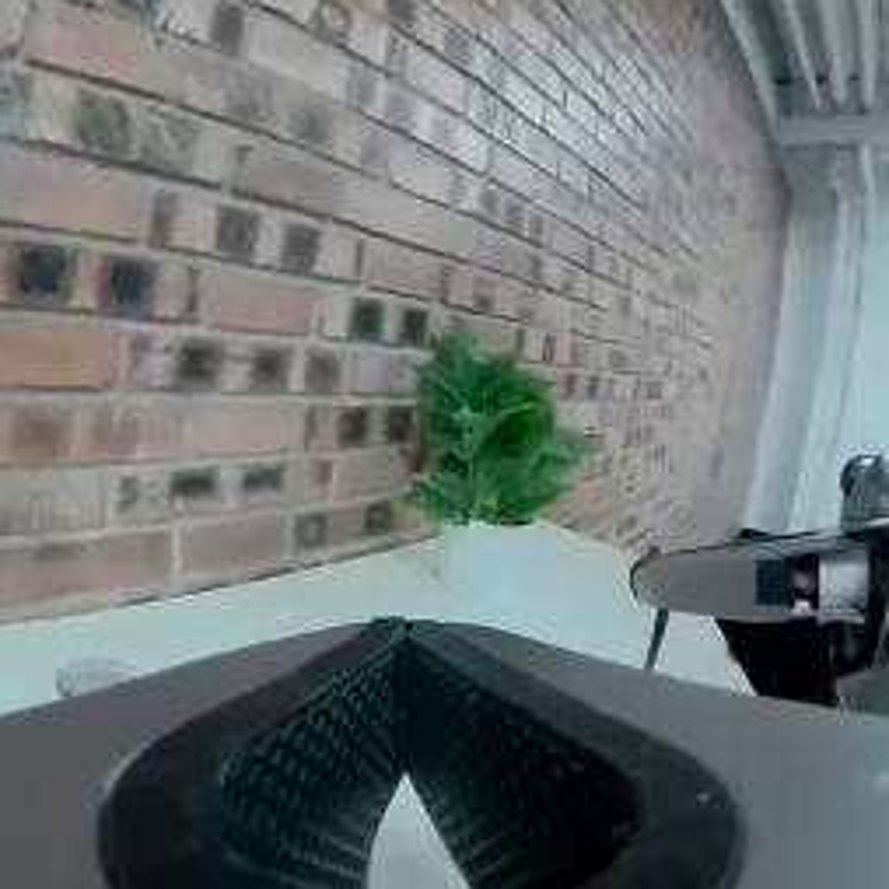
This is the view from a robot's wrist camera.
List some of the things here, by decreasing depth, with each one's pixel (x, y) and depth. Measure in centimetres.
green potted plant: [498, 456]; 55.4 cm
white plant pot: [477, 565]; 53.7 cm

